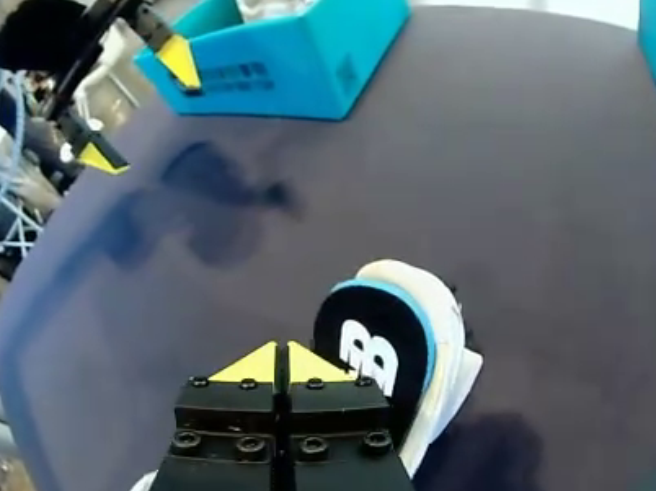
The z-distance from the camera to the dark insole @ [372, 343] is 15 centimetres.
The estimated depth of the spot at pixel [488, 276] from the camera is 25 centimetres.
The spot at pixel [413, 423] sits 14 centimetres from the camera.
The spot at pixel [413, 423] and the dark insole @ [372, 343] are 4 centimetres apart.
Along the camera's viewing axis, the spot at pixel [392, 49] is 44 centimetres out.
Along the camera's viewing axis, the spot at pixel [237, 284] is 32 centimetres out.
